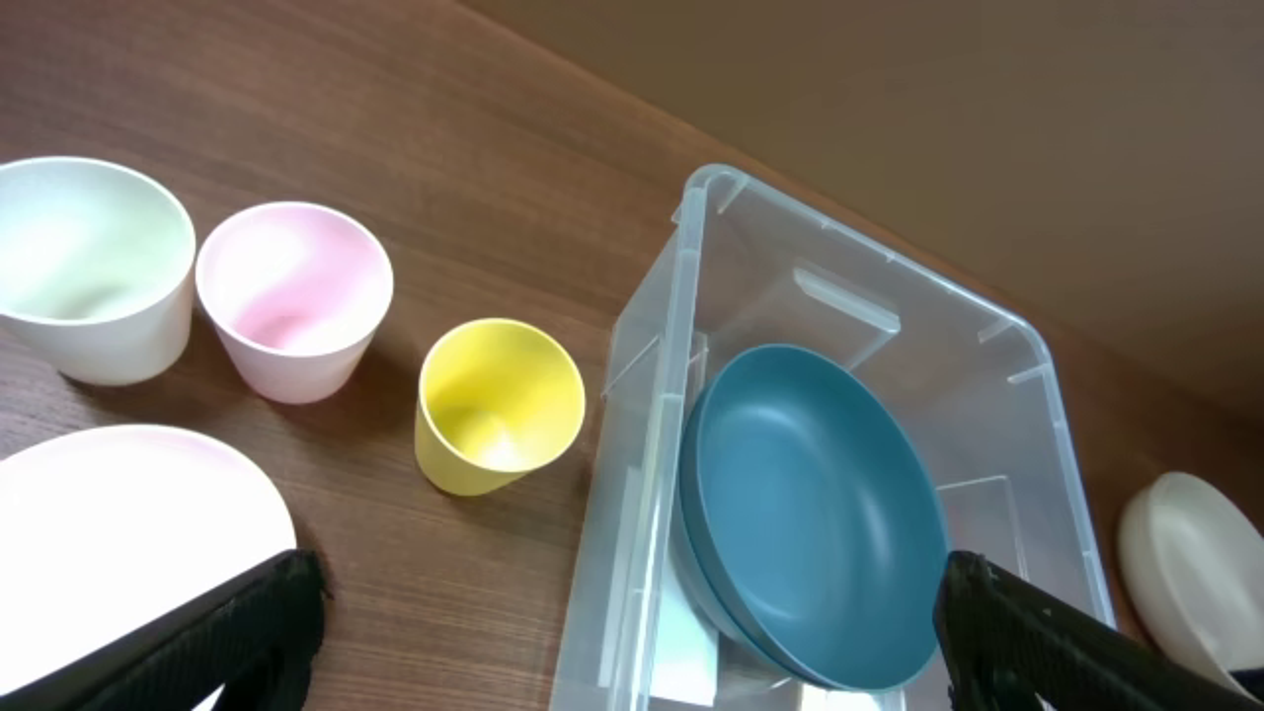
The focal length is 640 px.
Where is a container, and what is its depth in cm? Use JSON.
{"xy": [765, 275], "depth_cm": 39.9}
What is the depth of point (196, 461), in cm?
26.6
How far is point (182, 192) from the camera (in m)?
0.353
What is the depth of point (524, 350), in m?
0.323
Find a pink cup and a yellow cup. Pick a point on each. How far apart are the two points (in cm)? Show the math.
Pink cup: at (291, 275), depth ≈ 32.1 cm
Yellow cup: at (502, 384), depth ≈ 34.7 cm
Difference in the image plane ≈ 11.6 cm
Depth difference = 34.7 - 32.1 = 2.6 cm
Straight-line distance = √(difference in the image plane² + depth difference²) = √(11.6² + 2.6²) = 11.9 cm
